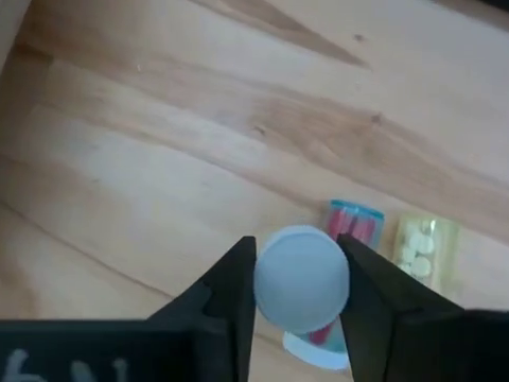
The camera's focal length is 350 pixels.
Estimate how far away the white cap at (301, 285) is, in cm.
8.8
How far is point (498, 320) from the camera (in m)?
0.036
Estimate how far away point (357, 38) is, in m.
0.153
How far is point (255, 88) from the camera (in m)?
0.154
